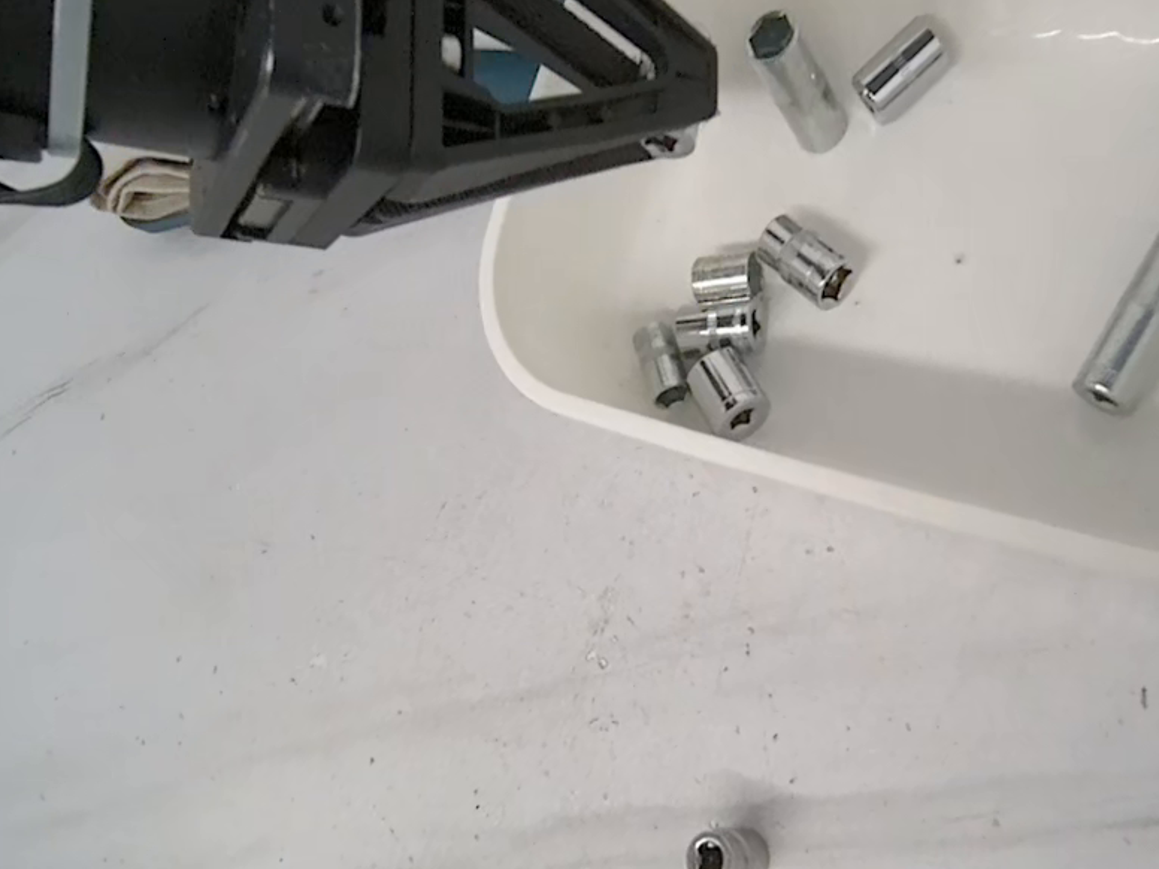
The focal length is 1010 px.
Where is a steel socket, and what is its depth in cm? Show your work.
Position in the image: (778, 47)
Opposite edges: (757, 18), (834, 146)
Apparent span = sqrt((834 - 757)**2 + (146 - 18)**2) = 149 px
Actual span ~ 4.7 cm
Depth = focal length * actual span / apparent span = 1010 * 4.7 / 149 = 31.9 cm
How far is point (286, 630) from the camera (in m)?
0.41
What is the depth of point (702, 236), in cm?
34.8
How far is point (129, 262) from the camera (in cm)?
51.8
